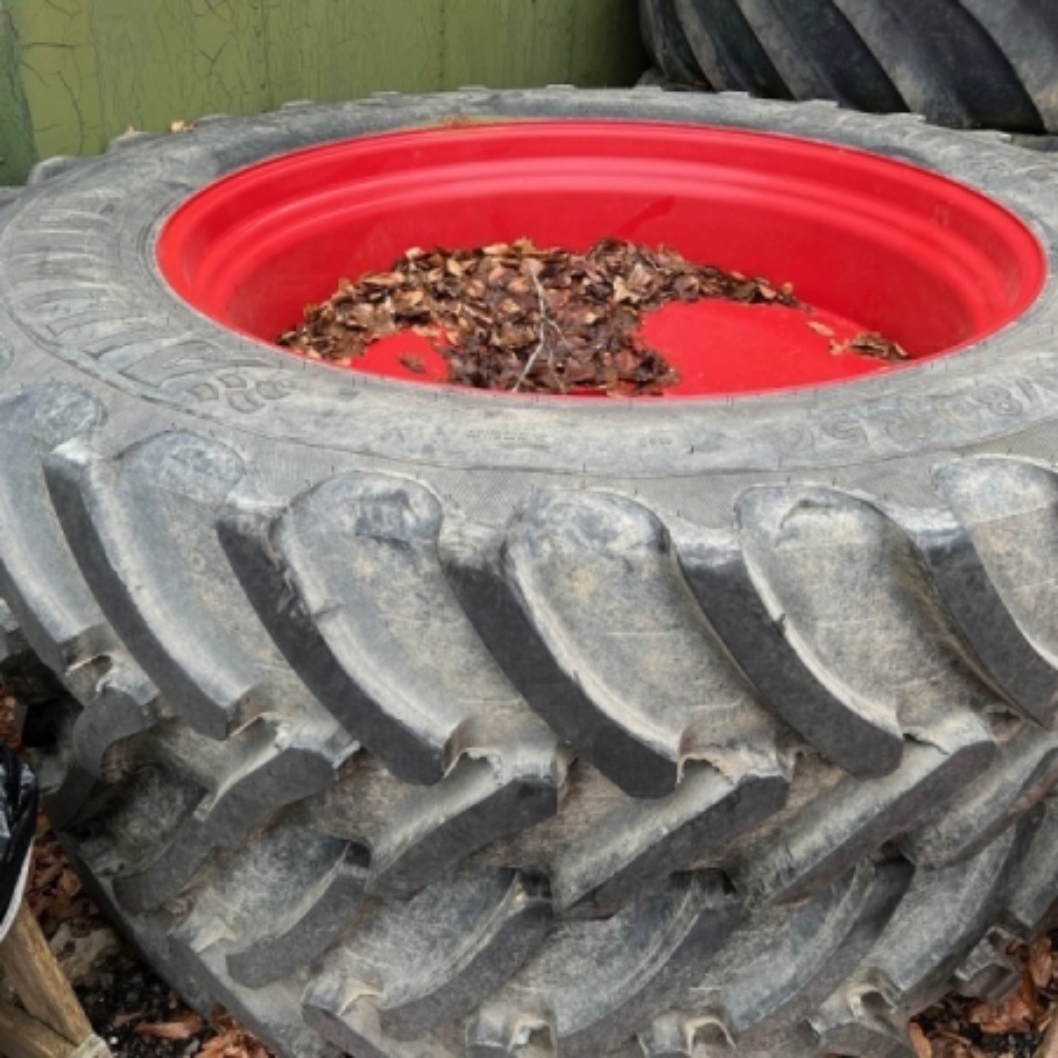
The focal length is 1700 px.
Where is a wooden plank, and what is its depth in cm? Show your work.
Location: (41, 979)
Edge pixels: (10, 925), (78, 1042)
Apparent span = √((78 - 10)² + (1042 - 925)²) = 135 px
True span ≈ 14.9 cm
Depth = focal length × true span / apparent span = 1700 × 14.9 / 135 = 187.6 cm
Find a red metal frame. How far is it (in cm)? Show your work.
Location: (645, 198)
Edge pixels: (172, 219), (1047, 269)
Apparent span = √((1047 - 172)² + (269 - 219)²) = 876 px
True span ≈ 127.3 cm
Depth = focal length × true span / apparent span = 1700 × 127.3 / 876 = 247.0 cm
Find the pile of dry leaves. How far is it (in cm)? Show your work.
Location: (537, 316)
Edge pixels: (278, 339), (894, 344)
Apparent span = √((894 - 278)² + (344 - 339)²) = 616 px
True span ≈ 90.1 cm
Depth = focal length × true span / apparent span = 1700 × 90.1 / 616 = 248.7 cm
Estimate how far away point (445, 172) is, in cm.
250.2
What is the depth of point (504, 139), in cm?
250.9
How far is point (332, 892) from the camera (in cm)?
169.7
